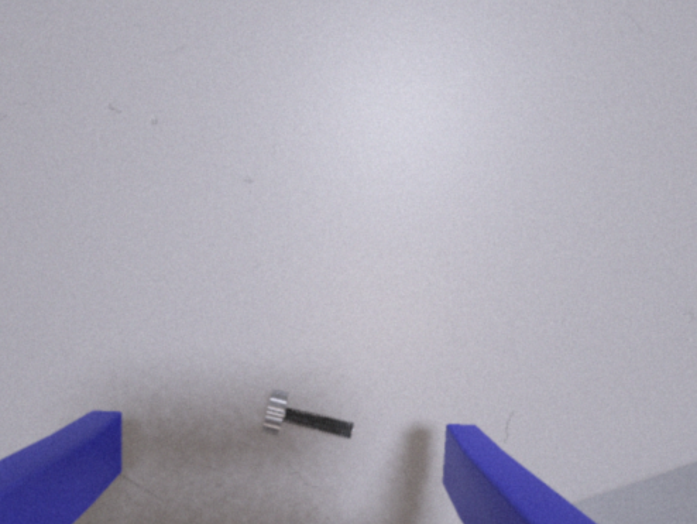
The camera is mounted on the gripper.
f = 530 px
Input: distance camera pixel 368,48
Measure in centimeters. Round it.
Output: The camera's distance to pixel 368,48 comes out to 18 cm.
Input: How far would I have to move to get from the bolt at 313,420 to pixel 65,240 in a straight line, in centimeters? Round it.
Output: In the real scene, the bolt at 313,420 and pixel 65,240 are separated by 10 cm, point to point.
Input: What is the depth value of the bolt at 313,420, in centimeters? Round it.
Output: From the viewpoint of this photo, the bolt at 313,420 is 17 cm away.
